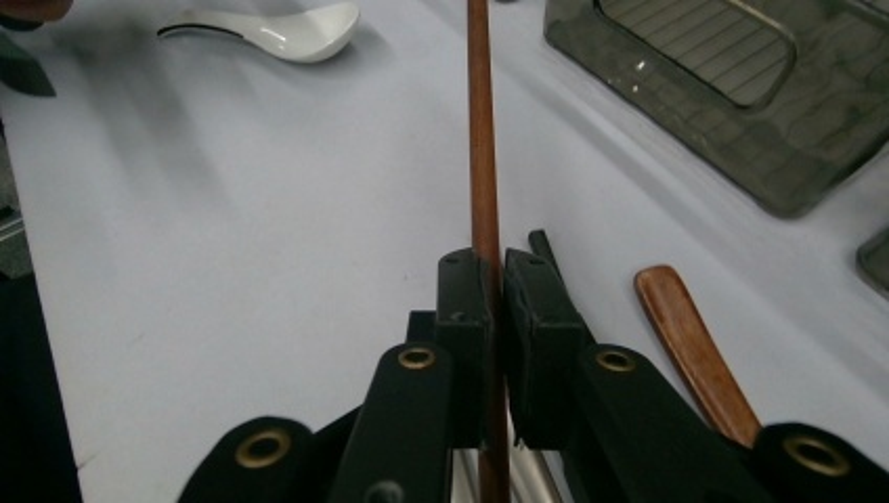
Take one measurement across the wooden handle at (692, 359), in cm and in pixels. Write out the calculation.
Physical span ~ 1.4 cm
Edge pixels: (677, 368), (716, 347)
Span in pixels = sqrt((716 - 677)**2 + (368 - 347)**2) = 44 px
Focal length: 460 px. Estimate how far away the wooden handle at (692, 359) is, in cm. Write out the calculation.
Depth = focal length * physical span / span in pixels = 460 * 1.4 / 44 = 14.6 cm
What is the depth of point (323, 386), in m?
0.161
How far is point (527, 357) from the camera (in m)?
0.073
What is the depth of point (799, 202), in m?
0.165
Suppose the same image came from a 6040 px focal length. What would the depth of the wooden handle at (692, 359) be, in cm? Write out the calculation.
Depth = focal length * physical span / span in pixels = 6040 * 1.4 / 44 = 192.2 cm
